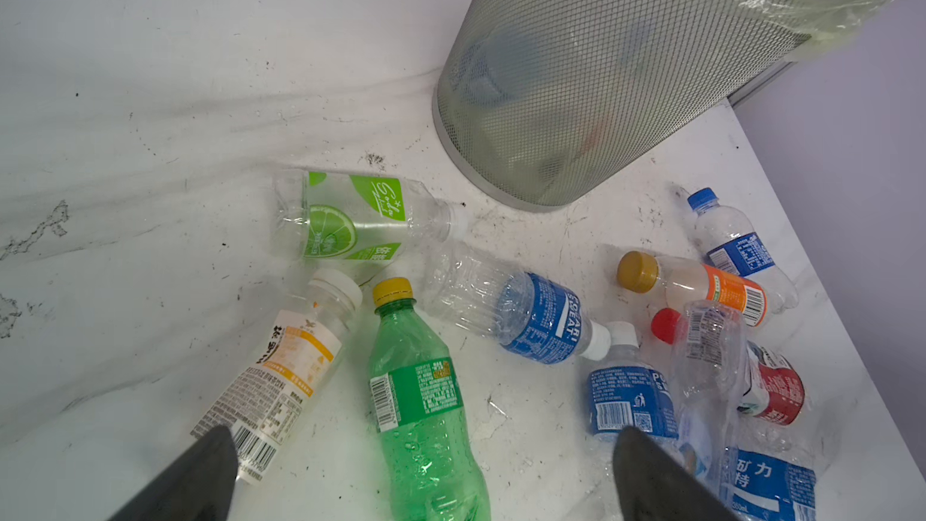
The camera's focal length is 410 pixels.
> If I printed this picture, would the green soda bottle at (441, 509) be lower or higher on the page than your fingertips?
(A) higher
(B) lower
(B)
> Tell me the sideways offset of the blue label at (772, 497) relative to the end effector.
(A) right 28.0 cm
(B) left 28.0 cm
(A)
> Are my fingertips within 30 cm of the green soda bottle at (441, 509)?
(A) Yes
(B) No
(A)
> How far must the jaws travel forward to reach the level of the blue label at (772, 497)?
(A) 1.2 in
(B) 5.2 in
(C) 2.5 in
(B)
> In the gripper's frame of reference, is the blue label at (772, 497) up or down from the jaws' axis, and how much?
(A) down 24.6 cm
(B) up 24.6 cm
(A)
